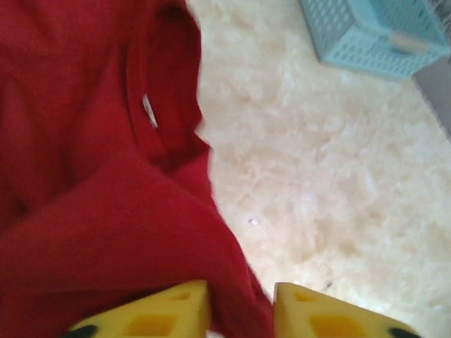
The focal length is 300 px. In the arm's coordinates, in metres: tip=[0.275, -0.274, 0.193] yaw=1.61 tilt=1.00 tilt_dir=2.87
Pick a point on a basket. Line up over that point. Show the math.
Basket: at (376, 34)
Where the gripper would land: (242, 296)
Error right in the image ≈ 0.230 m
Error up in the image ≈ 0.351 m
Image right, in the arm's axes = (cos(yaw), sin(yaw)) = (cos(1.61), sin(1.61)) = (-0.039, 0.999)
Image up, in the arm's axes = (-sin(yaw), cos(yaw)) = (-0.999, -0.039)
Move = error right · image right + error up · image up = 0.230 · (-0.039, 0.999) + 0.351 · (-0.999, -0.039) = (-0.360, 0.216) m
New position = tip + move = (0.275, -0.274) + (-0.360, 0.216) = (-0.085, -0.058) m
Length of the move = √((-0.360)² + 0.216²) = 0.420 m
Lined up before the move (within 0.02 m)? 0.420 ≥ 0.02, so no
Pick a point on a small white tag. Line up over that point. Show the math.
Small white tag: at (149, 111)
Where the gripper would land: (242, 296)
Error right in the image ≈ -0.029 m
Error up in the image ≈ 0.160 m
Image right, in the arm's axes = (cos(yaw), sin(yaw)) = (cos(1.61), sin(1.61)) = (-0.039, 0.999)
Image up, in the arm's axes = (-sin(yaw), cos(yaw)) = (-0.999, -0.039)
Move = error right · image right + error up · image up = -0.029 · (-0.039, 0.999) + 0.160 · (-0.999, -0.039) = (-0.159, -0.035) m
New position = tip + move = (0.275, -0.274) + (-0.159, -0.035) = (0.116, -0.309) m
Length of the move = √((-0.159)² + (-0.035)²) = 0.163 m
Lined up before the move (within 0.02 m)? 0.163 ≥ 0.02, so no
